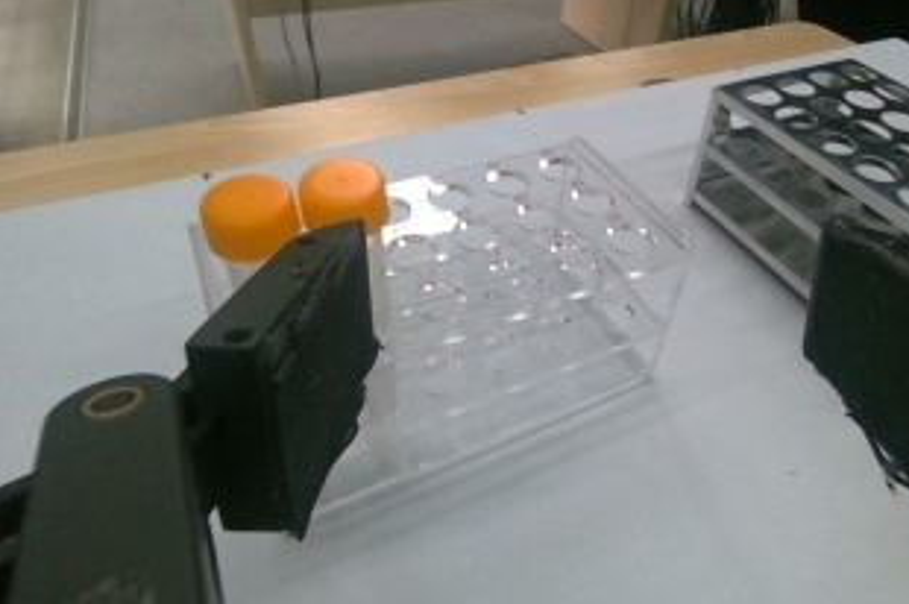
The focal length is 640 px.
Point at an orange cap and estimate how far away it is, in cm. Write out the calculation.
Location: (250, 221)
Endpoints: (207, 228), (295, 206)
Span in the image = sqrt((295 - 207)^2 + (228 - 206)^2) = 91 px
Physical span: about 1.9 cm
Depth = focal length * physical span / span in the image = 640 * 1.9 / 91 = 13.4 cm
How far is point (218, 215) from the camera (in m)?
0.14
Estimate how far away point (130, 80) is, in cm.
187.8
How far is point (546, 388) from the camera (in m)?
0.23
